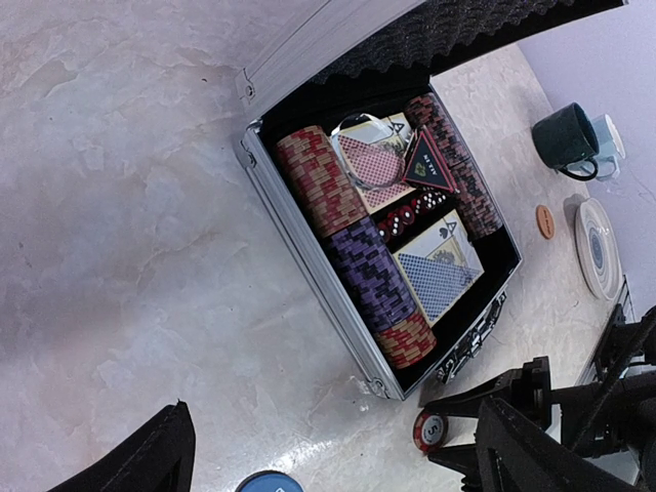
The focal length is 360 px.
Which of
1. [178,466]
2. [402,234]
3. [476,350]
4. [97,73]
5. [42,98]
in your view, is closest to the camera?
[178,466]

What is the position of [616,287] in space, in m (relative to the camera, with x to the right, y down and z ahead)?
(0.536, 0.076, 0.525)

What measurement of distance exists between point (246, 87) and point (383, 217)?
0.457 ft

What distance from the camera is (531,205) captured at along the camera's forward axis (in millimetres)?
436

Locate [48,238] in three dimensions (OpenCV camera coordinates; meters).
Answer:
(-0.164, -0.005, 0.168)

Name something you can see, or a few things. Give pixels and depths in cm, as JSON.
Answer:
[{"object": "red deck", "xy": [374, 164], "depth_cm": 26.2}, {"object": "blue deck", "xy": [439, 279], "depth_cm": 27.5}, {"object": "pale-blue mug", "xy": [612, 138], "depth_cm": 44.1}, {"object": "dark mug", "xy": [564, 138], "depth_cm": 44.7}, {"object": "black triangle", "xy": [428, 169], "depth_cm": 29.0}]

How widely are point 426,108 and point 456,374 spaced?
9.38 inches

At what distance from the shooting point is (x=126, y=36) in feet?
0.703

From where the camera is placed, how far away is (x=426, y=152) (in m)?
0.292

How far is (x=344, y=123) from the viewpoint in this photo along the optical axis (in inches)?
9.98

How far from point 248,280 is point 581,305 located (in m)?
0.512

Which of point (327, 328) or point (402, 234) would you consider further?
point (402, 234)

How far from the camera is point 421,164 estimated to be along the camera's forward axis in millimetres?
287

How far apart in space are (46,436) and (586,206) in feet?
2.403

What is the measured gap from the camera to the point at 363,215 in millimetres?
228

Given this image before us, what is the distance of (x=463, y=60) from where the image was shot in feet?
0.919

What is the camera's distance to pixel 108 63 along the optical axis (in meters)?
0.204

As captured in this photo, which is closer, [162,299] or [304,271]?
[162,299]
